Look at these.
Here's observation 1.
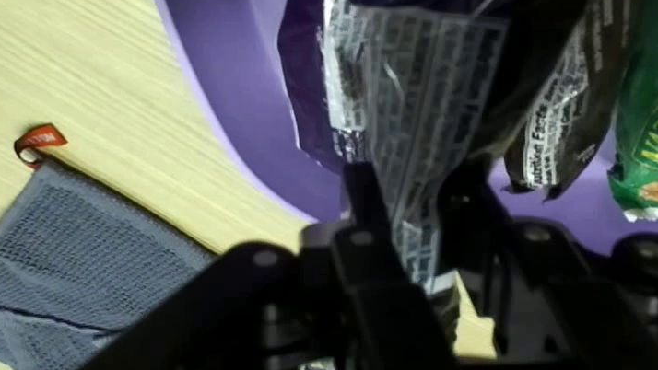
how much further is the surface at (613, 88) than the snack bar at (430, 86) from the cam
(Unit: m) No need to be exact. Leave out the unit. 0.05
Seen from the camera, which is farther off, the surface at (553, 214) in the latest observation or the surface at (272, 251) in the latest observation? surface at (553, 214) in the latest observation
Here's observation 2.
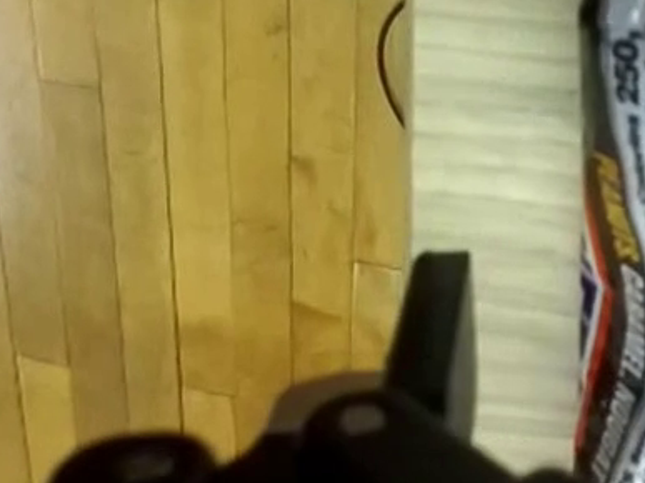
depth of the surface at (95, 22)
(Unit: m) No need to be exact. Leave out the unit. 1.13
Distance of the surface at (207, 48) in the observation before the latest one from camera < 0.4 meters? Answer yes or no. Yes
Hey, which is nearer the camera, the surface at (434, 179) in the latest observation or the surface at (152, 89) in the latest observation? surface at (434, 179) in the latest observation
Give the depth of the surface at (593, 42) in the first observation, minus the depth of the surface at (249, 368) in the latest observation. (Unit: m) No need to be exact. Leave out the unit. -1.11
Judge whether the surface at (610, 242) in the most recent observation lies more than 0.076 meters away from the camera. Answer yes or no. Yes
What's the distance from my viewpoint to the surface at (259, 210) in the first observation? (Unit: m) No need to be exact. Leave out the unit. 0.31
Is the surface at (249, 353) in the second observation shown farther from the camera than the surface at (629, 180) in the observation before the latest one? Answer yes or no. Yes
